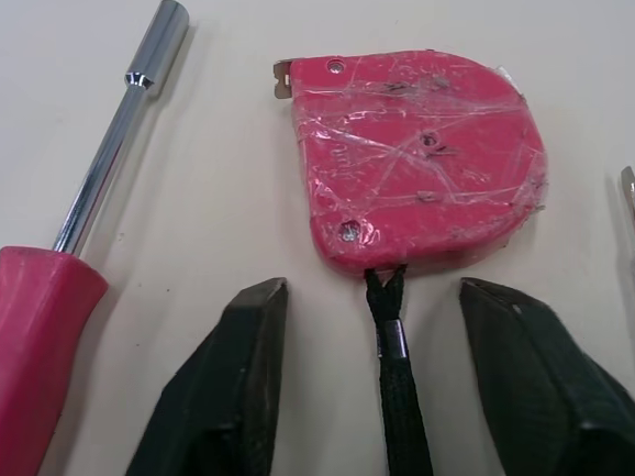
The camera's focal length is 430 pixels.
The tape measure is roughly 5.7 cm across.
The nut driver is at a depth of 10.9 cm.
